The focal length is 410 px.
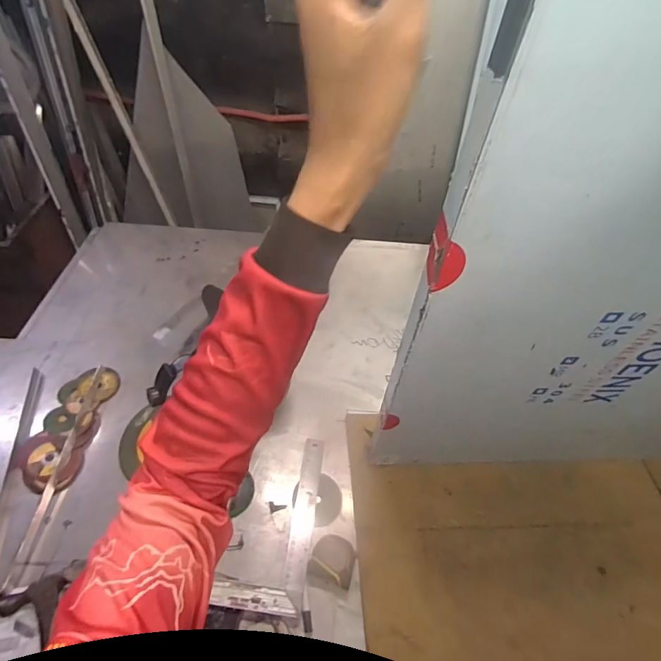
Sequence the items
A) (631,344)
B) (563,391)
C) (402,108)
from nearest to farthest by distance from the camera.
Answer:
(402,108)
(631,344)
(563,391)

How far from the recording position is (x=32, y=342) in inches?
38.55

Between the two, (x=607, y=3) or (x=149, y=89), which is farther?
(x=149, y=89)

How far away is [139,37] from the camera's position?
126.3 centimetres

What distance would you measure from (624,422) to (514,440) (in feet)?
0.92

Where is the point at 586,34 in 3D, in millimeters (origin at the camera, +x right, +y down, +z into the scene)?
(140, -161, 224)

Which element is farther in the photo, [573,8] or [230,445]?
[230,445]

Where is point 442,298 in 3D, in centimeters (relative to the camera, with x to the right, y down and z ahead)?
(10.9, -3.1, 39.7)

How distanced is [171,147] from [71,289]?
2.112ft

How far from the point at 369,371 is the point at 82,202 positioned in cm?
124.0

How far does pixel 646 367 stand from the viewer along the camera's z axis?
524mm

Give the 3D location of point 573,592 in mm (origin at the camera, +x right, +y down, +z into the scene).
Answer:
(411, 443, 694)

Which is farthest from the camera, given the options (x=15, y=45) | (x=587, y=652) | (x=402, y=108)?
(x=15, y=45)

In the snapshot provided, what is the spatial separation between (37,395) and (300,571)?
0.66 meters

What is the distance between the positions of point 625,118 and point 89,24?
1527 mm

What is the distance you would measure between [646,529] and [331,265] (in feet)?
2.94

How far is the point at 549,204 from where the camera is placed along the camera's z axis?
0.31 m

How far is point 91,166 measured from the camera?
1.44 metres

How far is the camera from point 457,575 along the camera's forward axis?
70.6 centimetres

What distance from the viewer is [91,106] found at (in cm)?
146.4

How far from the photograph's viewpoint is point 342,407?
905 millimetres

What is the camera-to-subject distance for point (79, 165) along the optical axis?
55.93 inches

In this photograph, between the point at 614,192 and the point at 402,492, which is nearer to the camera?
the point at 614,192
